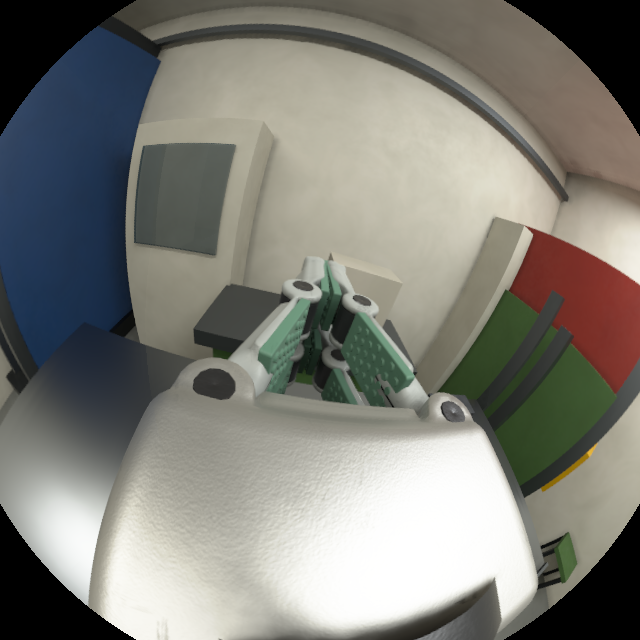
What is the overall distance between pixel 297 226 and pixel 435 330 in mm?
1494

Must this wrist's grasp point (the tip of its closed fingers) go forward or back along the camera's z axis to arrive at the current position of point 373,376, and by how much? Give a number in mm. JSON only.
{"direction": "back", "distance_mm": 59}

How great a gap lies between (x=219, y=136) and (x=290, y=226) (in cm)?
74.3

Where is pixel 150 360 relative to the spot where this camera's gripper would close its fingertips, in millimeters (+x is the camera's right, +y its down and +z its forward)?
(-546, 138, 437)

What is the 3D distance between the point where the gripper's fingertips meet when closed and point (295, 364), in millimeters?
41

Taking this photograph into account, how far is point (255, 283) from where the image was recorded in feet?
5.155

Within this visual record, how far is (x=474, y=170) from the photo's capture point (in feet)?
3.637

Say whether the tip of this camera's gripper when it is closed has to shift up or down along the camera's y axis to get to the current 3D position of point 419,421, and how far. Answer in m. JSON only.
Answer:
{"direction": "down", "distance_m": 0.031}

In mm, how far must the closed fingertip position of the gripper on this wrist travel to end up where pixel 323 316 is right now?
31

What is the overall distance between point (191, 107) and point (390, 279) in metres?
1.726

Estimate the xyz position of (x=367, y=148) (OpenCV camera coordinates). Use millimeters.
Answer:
(300, -1085, 1092)

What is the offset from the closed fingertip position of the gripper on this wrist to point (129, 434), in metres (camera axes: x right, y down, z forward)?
(-0.471, 0.292, 0.227)

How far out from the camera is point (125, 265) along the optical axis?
136.5 cm

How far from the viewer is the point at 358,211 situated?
1325 millimetres

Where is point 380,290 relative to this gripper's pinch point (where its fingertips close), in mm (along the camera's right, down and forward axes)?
(265, -121, 806)

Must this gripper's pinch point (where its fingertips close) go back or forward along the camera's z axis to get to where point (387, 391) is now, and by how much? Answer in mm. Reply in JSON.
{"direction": "back", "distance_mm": 67}

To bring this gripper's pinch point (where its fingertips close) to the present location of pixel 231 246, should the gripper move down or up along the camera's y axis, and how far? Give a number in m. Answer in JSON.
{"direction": "up", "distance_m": 0.386}

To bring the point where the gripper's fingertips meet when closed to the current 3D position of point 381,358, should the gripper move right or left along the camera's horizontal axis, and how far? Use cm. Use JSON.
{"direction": "right", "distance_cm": 2.2}

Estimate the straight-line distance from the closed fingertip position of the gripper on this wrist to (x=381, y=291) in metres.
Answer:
0.861

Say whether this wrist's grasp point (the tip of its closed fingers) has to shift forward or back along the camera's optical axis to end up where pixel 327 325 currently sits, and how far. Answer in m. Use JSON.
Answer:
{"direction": "back", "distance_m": 0.029}
